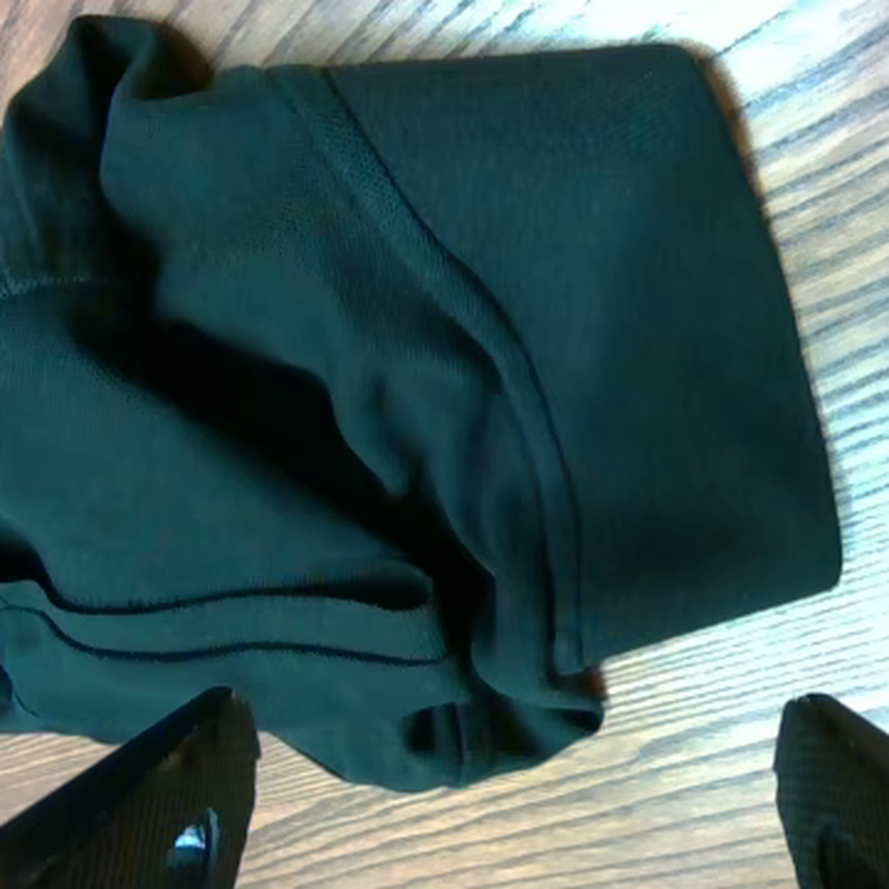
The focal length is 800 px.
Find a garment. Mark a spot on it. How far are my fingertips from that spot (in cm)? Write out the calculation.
Where the fingertips would meet: pixel (512, 735), depth ≈ 9.5 cm
Garment: pixel (327, 430), depth ≈ 18.0 cm
Forward = object depth − fingertip depth = 18.0 − 9.5 = 8.5 cm
Right of the fingertips ≈ -4.2 cm
Down from the fingertips ≈ -3.7 cm
Straight-line distance = √(forward² + right² + down²) = √(8.5² + (-4.2)² + (-3.7)²) = 10.2 cm
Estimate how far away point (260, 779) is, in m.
0.316
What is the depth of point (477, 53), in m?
0.153
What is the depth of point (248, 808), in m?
0.096
